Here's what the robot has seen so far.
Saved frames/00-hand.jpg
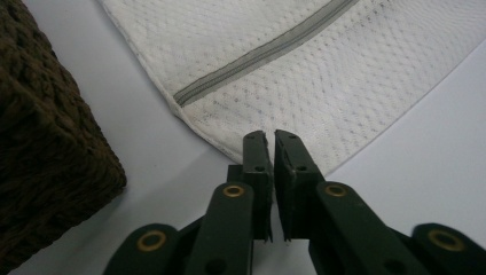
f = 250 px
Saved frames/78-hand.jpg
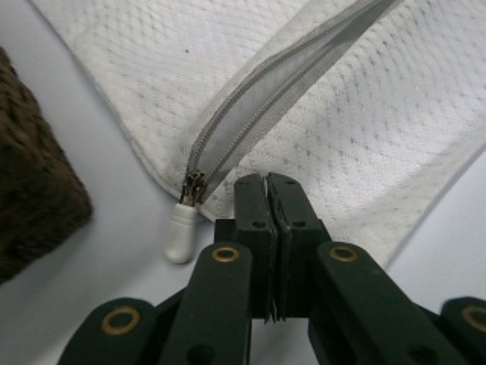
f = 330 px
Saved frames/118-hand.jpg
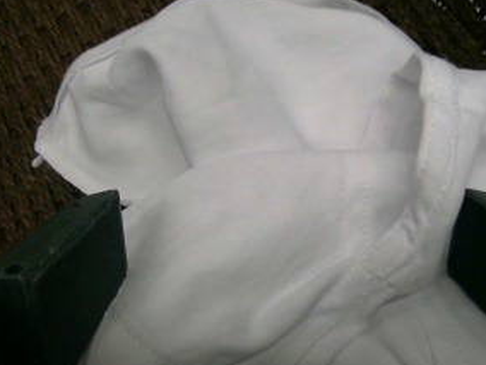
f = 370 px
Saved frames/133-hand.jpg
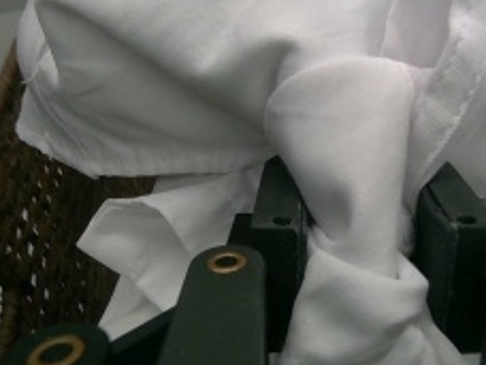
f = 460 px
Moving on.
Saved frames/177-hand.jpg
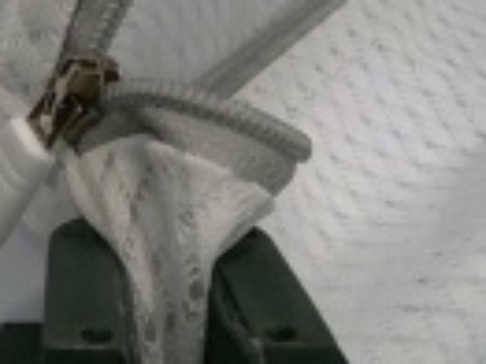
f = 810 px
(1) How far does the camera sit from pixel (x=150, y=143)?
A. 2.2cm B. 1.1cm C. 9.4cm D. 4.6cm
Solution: C
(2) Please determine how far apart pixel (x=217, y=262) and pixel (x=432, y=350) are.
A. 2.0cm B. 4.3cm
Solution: B
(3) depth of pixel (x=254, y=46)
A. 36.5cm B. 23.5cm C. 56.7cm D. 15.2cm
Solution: D
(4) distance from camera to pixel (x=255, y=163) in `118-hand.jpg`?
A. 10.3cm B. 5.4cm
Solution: A
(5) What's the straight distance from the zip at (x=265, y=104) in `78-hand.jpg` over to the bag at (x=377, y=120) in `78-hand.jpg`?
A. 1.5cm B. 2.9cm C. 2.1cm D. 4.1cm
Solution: D
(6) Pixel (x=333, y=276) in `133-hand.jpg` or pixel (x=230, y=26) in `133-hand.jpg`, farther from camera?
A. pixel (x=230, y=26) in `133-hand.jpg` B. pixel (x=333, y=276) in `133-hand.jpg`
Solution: A
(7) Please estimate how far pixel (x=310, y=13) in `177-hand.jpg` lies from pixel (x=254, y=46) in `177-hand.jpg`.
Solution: 2.1cm
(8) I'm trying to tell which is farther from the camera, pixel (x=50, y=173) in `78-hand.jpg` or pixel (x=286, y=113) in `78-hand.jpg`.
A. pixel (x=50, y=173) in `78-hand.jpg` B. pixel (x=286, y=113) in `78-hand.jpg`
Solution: B
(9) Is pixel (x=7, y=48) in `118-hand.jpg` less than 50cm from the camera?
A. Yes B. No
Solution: A
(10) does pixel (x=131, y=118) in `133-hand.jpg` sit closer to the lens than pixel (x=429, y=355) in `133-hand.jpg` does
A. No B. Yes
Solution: A
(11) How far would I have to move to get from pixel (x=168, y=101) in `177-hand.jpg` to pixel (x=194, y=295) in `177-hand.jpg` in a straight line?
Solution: 2.2cm
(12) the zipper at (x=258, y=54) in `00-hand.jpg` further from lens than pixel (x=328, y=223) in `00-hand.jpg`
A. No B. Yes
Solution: B
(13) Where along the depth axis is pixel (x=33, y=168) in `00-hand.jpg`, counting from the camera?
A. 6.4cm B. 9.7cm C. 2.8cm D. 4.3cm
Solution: A
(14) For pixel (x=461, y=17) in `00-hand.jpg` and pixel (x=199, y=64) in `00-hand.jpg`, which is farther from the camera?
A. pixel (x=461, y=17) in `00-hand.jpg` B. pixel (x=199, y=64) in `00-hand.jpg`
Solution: A
